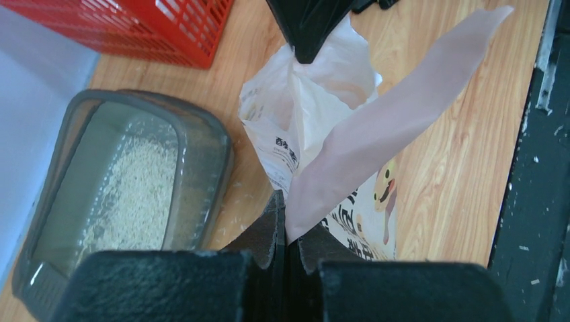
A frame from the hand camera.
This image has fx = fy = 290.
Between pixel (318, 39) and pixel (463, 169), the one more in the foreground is pixel (318, 39).
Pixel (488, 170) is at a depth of 35.6 centimeters.
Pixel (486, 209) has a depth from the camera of 34.8 centimeters.
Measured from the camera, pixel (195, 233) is 36.1 centimeters away.
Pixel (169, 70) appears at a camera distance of 51.0 centimeters.
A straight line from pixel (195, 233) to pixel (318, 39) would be 27.4 centimeters long.
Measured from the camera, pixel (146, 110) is 35.6 centimeters away.
